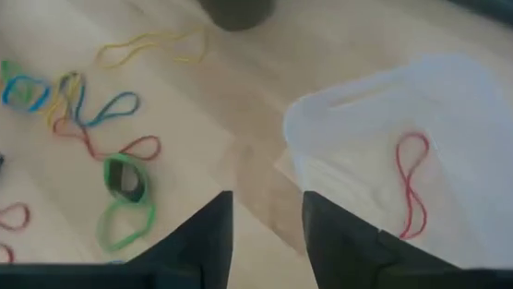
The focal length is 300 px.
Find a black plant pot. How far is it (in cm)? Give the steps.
Location: (238, 13)
Edge pixels: (208, 13), (270, 13)
Span in the image = 270 − 208 = 62 px
Actual span ≈ 6.7 cm
Depth = focal length × actual span ÷ span in the image = 300 × 6.7 ÷ 62 = 32.4 cm
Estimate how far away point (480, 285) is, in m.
0.04
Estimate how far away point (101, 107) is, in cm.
35.4
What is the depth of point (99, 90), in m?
0.36
